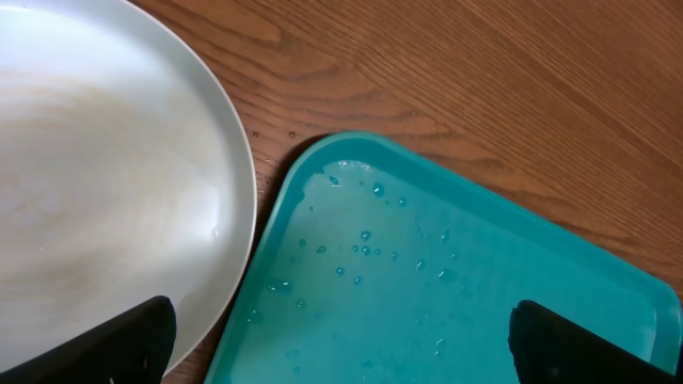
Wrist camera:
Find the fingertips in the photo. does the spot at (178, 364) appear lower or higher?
lower
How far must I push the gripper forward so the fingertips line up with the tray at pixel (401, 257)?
11.7 cm
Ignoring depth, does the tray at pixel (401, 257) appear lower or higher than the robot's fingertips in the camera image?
higher
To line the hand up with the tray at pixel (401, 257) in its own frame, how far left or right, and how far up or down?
4.0 cm to the right, then 6.8 cm down
